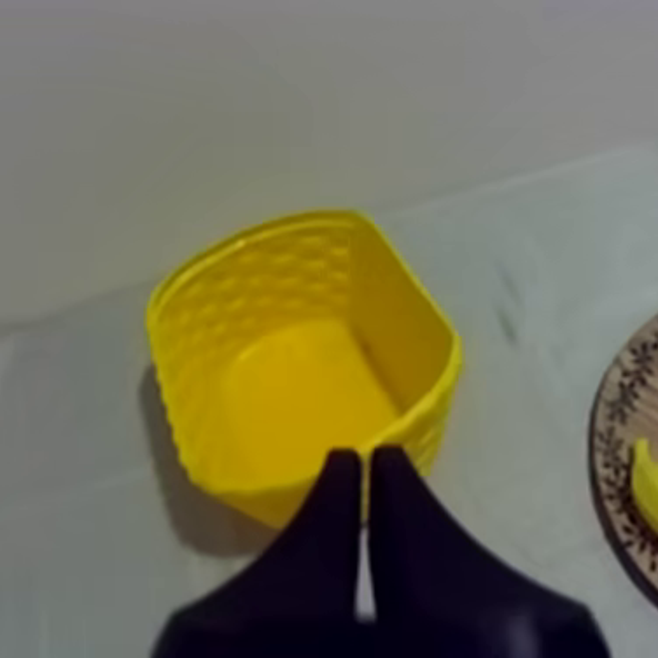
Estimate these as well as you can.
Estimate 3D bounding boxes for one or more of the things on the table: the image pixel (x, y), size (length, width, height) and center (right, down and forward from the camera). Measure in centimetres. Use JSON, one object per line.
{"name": "yellow plastic basket", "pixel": [282, 343], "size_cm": [23.6, 19.5, 11.4], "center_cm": [-1.8, 3.3, 50.0]}

